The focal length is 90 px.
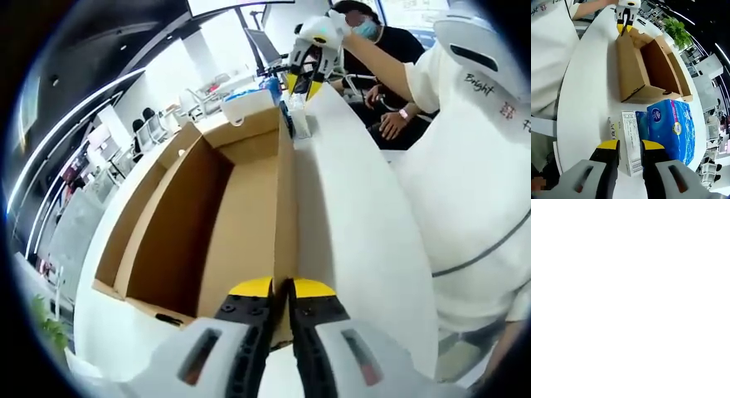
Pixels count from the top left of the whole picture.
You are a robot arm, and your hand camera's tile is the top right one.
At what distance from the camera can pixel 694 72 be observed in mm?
3119

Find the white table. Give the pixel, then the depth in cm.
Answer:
(587, 103), 17.4 cm

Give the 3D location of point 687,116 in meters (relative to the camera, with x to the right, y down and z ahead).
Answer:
(0.106, 0.032, 0.136)

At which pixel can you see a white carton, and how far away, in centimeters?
(630, 141), 12.8 centimeters

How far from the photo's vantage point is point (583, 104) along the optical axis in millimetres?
168

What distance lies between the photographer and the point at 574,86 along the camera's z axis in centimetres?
16.8

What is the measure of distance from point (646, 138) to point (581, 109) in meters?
0.14

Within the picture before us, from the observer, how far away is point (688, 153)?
4.26 inches

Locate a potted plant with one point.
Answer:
[676,28]

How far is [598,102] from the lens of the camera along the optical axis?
0.619ft

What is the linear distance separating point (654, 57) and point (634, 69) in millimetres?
201

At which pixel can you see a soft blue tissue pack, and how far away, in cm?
(670, 124), 11.4 cm

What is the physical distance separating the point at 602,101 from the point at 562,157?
0.16m

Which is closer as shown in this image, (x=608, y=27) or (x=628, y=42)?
(x=628, y=42)

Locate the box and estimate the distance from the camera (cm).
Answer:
[661, 70], 29.5 cm

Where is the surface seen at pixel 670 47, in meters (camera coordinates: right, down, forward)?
(0.522, -0.673, 0.897)

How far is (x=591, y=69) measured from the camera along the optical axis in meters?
0.21

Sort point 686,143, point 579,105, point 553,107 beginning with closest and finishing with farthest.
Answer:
point 686,143
point 579,105
point 553,107

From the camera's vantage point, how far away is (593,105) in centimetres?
18.1

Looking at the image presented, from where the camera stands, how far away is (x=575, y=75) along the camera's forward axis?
0.580 ft

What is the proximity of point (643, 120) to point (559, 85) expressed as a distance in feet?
0.76

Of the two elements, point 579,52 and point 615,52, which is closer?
point 579,52
